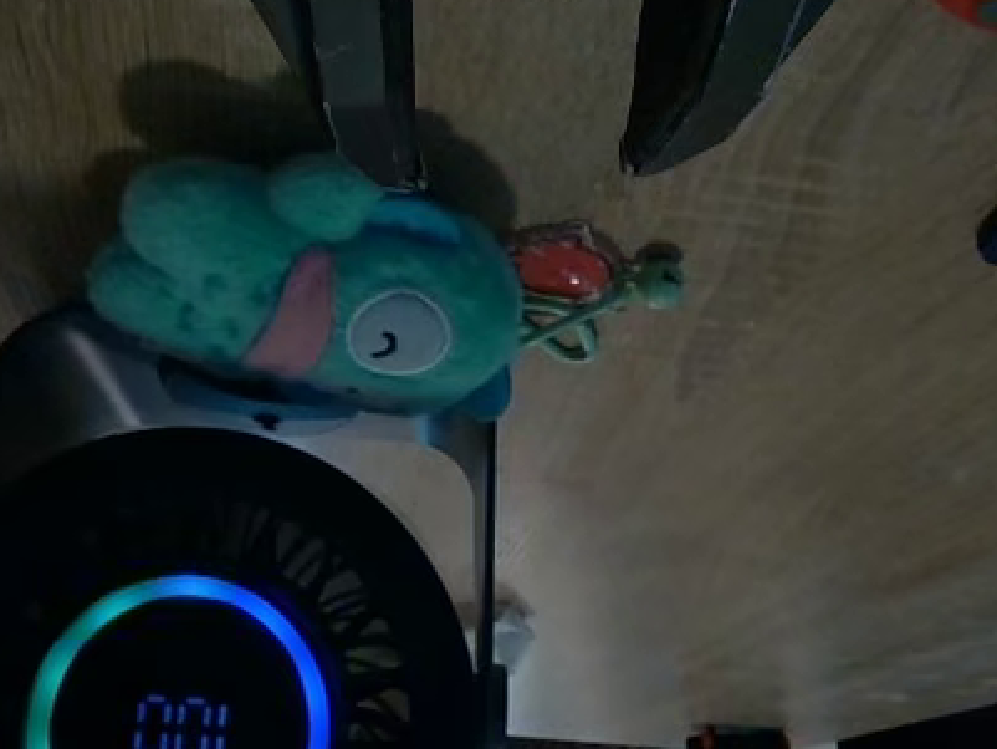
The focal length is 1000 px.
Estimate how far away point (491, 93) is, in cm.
21.7
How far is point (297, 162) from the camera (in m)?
0.215
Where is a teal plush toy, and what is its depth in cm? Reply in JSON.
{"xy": [309, 307], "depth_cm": 22.1}
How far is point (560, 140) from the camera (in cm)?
23.0
